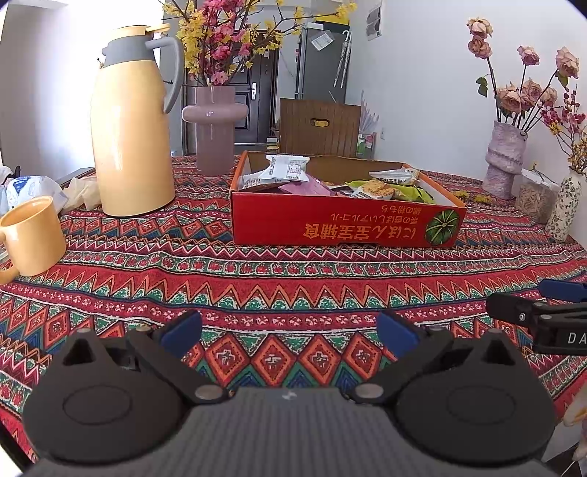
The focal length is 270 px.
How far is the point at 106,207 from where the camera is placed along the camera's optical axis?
378 millimetres

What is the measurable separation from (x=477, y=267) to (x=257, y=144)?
4.559 metres

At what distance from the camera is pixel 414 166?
149.3cm

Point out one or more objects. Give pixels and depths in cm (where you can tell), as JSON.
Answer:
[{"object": "yellow mug", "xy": [31, 235]}, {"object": "pink vase", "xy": [215, 125], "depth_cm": 53.3}, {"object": "red cardboard box", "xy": [330, 224], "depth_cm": 32.8}, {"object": "yellow thermos jug", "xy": [128, 136], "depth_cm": 33.0}]

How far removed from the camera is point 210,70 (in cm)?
46.2

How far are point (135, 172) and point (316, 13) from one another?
13.443ft

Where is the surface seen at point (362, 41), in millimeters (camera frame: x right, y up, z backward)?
(724, 2022, -2104)

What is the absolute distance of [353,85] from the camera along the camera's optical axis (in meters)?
2.515

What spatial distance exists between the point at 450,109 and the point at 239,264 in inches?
53.17

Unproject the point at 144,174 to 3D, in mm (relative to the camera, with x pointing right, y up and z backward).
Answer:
(-224, 108, -371)

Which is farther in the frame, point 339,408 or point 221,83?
point 221,83

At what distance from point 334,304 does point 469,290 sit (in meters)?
0.180

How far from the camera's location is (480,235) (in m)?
0.418

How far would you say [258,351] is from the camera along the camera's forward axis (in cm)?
20.4

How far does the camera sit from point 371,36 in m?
1.869

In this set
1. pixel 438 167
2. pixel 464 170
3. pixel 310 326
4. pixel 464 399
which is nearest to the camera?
pixel 464 399

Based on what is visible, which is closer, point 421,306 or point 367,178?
point 421,306

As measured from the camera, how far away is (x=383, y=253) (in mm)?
342
